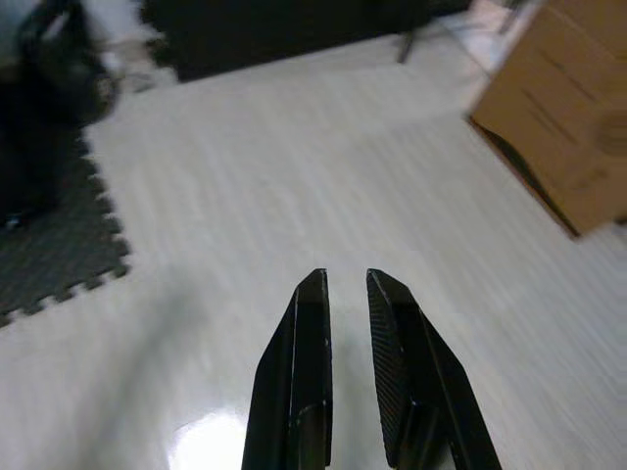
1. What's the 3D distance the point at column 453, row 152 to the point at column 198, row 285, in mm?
665
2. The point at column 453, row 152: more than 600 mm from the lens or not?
yep
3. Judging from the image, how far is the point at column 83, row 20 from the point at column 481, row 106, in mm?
895
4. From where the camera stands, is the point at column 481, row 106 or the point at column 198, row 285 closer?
point at column 198, row 285
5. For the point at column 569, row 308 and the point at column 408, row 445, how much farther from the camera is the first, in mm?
768
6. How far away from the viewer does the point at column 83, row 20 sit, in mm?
811
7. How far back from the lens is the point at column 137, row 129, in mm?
901
